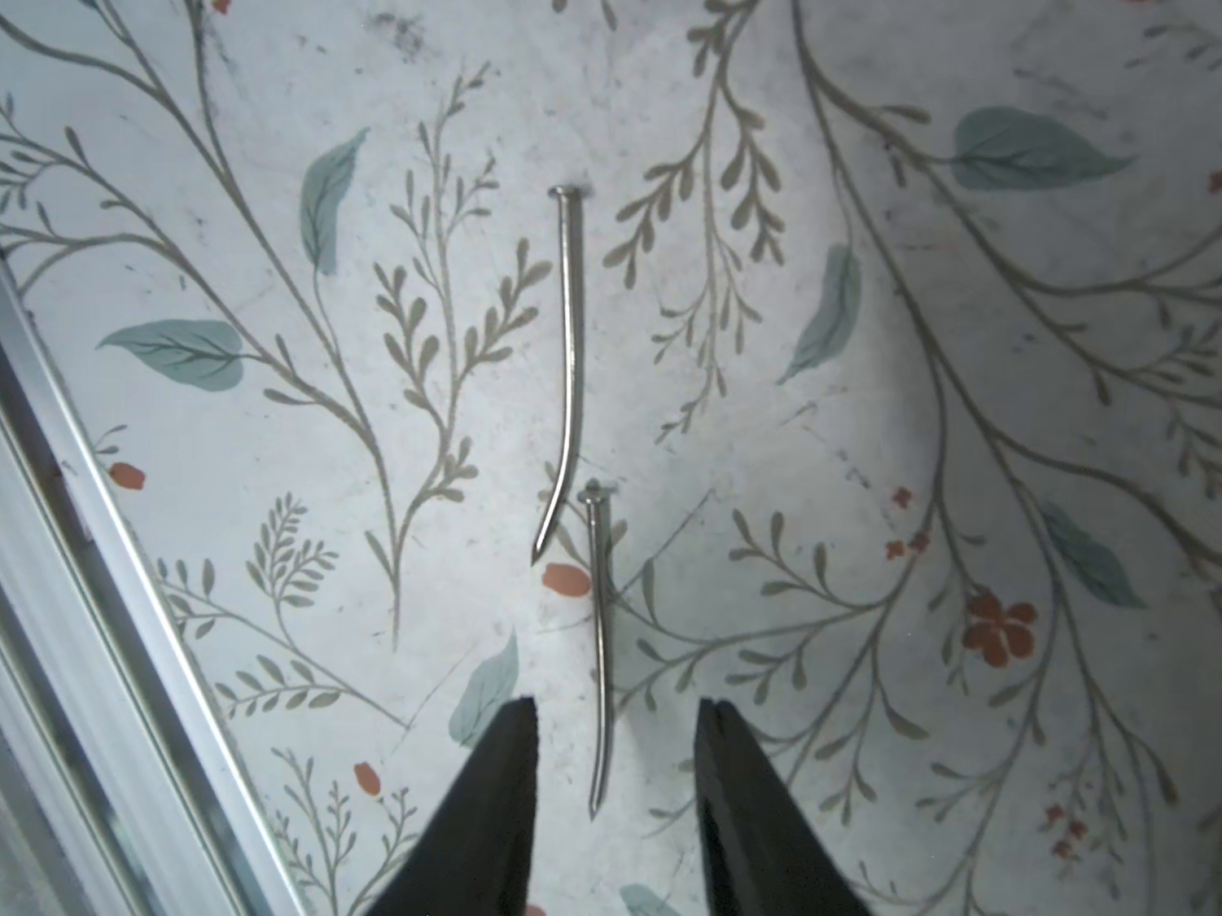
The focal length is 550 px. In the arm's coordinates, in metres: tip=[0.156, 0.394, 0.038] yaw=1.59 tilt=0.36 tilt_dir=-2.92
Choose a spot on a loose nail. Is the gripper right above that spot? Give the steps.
Loose nail: pixel (602, 657)
Going straight down, the gripper lands at: (636, 645)
Gap right in the picture ≈ -0.007 m
Gap up in the picture ≈ -0.002 m
Picture right, in the arm's axes = (cos(yaw), sin(yaw)) = (cos(1.59), sin(1.59)) = (-0.019, 1.000)
Picture up, in the arm's axes = (-sin(yaw), cos(yaw)) = (-1.000, -0.019)
Move = gap right × picture right + gap up × picture up = -0.007 × (-0.019, 1.000) + (-0.002) × (-1.000, -0.019) = (0.002, -0.007) m
Target = tip + move = (0.156, 0.394) + (0.002, -0.007) = (0.158, 0.387) m
Length of the move = √(0.002² + (-0.007)²) = 0.007 m
Lined up (within 0.02 m)? 0.007 < 0.02, so yes
